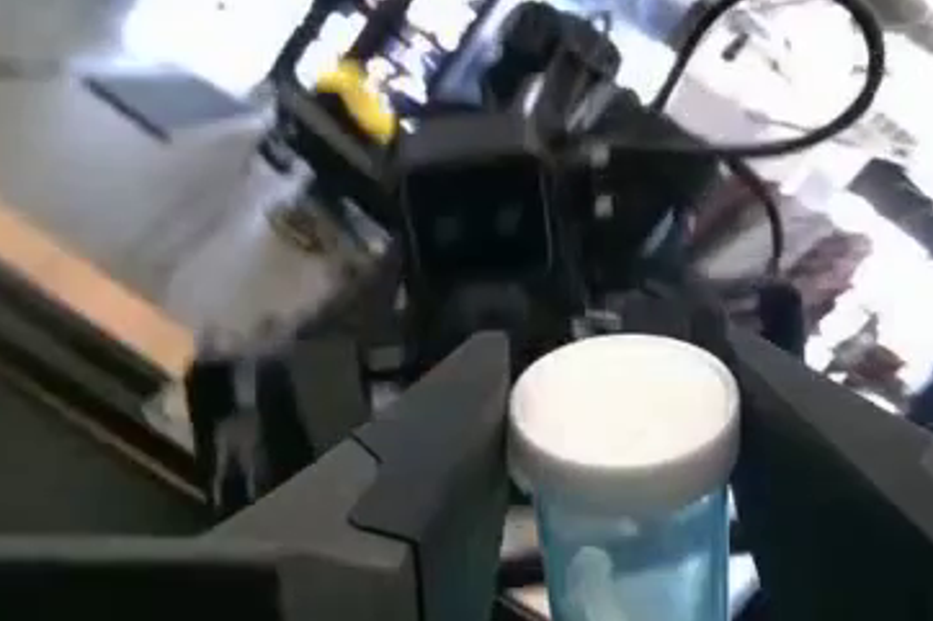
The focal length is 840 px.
[request] For a 5cm opening, is the white cap narrow enough? Yes or no?
[reply] Yes.
[request] Report the depth value at the white cap.
[reply] 8.9cm.
